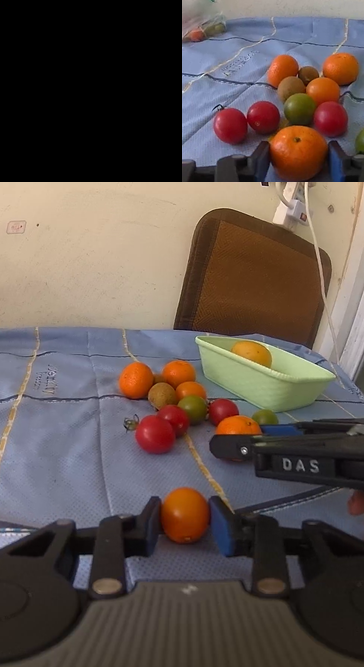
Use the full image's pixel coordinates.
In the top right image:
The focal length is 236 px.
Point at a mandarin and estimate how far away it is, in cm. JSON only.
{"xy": [298, 153], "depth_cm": 12.7}
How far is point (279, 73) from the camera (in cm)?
25.0
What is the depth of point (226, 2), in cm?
54.2
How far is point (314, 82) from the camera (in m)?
0.223
